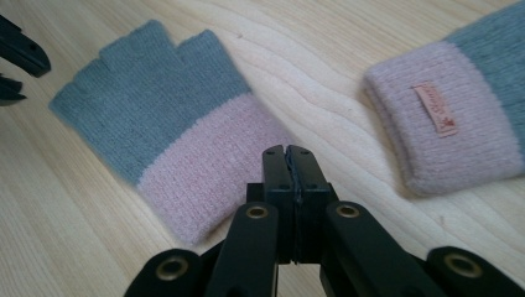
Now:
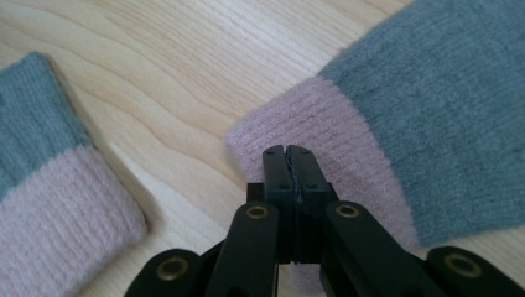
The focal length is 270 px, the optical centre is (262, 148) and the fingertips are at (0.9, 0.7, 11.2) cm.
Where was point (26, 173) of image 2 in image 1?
[209, 109]
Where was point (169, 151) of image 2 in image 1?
[313, 108]
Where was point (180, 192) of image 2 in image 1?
[323, 138]
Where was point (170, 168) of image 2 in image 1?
[314, 120]
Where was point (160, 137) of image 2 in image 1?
[305, 97]
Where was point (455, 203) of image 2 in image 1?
out of view
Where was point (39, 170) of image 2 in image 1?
[220, 106]
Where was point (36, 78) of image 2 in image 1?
[211, 46]
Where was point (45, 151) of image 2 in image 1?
[223, 94]
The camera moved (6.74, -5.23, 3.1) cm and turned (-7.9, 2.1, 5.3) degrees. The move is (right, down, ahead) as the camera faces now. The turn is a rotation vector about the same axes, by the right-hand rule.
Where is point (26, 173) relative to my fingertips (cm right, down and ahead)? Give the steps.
Same point in image 1: (209, 109)
Lens distortion: small
Corrected for the turn = (209, 109) rotated by (7.9, -2.1, -5.3) degrees = (192, 75)
Parallax in x = 192 − 26 = 166 px
Pixels from centre = 192 − 262 = -70 px
Depth = (focal length × move right − pixels from centre × move ahead) / parallax = (270 × 6.74 − (-70) × 3.1) / 166 = (1819.8 − (-217)) / 166 = 2036.8 / 166 = 12.3 cm
Right of the camera = (x − centre x) × depth / focal length = (26 − 262) × 12.3 / 270 = -10.8 cm
Down from the camera = (y − centre y) × depth / focal length = (173 − 148) × 12.3 / 270 = 1.1 cm
From the fingertips = (right, down, depth) − fingertips = (-10.8, 1.1, 12.3) − (0.9, 0.7, 11.2) = (-11.7, 0.4, 1.1) cm
Between the fingers? no
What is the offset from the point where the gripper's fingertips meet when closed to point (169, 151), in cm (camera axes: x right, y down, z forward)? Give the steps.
Same point in image 1: (313, 108)
Lens distortion: small
Corrected for the turn = (313, 108) rotated by (7.9, -2.1, -5.3) degrees = (299, 65)
Parallax in x = 299 − 169 = 130 px
Pixels from centre = 299 − 262 = 37 px
Depth = (focal length × move right − pixels from centre × move ahead) / parallax = (270 × 6.74 − 37 × 3.1) / 130 = (1819.8 − 114.7) / 130 = 1705.1 / 130 = 13.1 cm
Right of the camera = (x − centre x) × depth / focal length = (169 − 262) × 13.1 / 270 = -4.5 cm
Down from the camera = (y − centre y) × depth / focal length = (151 − 148) × 13.1 / 270 = 0.1 cm
From the fingertips = (right, down, depth) − fingertips = (-4.5, 0.1, 13.1) − (0.9, 0.7, 11.2) = (-5.4, -0.6, 1.9) cm
Between the fingers? no
